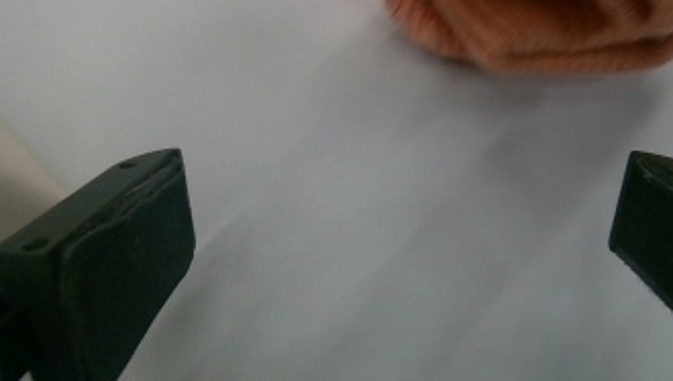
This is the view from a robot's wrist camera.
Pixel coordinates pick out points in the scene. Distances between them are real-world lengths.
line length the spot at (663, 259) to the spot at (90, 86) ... 5.9 inches
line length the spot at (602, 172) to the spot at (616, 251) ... 2.3 inches
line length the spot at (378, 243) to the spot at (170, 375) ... 2.4 inches
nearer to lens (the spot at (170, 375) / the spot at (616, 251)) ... the spot at (616, 251)
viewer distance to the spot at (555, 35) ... 4.3 inches
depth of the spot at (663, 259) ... 2.8 inches
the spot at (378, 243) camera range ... 4.8 inches
